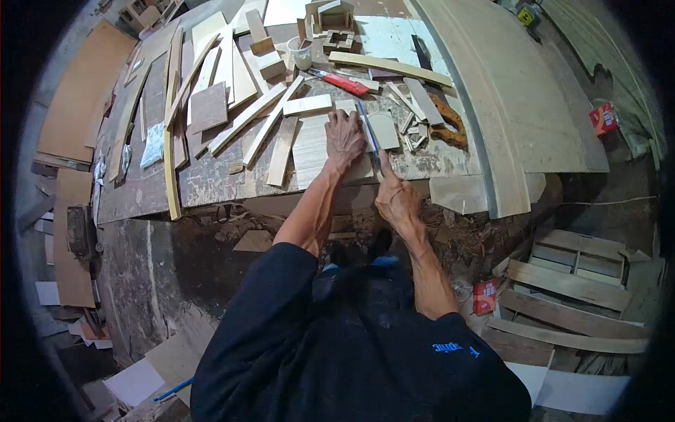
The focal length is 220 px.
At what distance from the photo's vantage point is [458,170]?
0.515 meters

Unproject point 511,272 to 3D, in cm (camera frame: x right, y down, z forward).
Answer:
(124.4, 47.5, 121.2)

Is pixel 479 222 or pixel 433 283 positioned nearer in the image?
pixel 433 283

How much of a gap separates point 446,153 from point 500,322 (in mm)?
1649

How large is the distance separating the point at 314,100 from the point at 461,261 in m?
1.408

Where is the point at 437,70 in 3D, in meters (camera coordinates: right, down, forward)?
(0.305, -0.459, 0.557)

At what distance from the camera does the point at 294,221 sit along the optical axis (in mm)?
311

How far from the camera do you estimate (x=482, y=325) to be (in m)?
1.308

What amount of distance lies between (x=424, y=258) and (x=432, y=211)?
110.2 cm

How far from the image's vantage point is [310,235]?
31.3 cm

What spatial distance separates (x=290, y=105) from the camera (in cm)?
48.1

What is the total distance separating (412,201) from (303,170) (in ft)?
0.814

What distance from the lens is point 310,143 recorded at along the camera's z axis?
482mm

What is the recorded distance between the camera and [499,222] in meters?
1.344

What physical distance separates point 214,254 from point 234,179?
113.1cm

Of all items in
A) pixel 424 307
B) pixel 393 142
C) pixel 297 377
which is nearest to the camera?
pixel 297 377

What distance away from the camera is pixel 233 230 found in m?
1.305

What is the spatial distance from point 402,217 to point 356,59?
1.579 ft

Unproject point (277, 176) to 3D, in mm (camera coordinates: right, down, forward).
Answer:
(-160, -78, 486)

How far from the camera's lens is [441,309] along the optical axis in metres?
0.323

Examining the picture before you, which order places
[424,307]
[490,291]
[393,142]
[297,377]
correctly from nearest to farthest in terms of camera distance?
[297,377] < [424,307] < [393,142] < [490,291]

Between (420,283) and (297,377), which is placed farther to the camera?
(420,283)
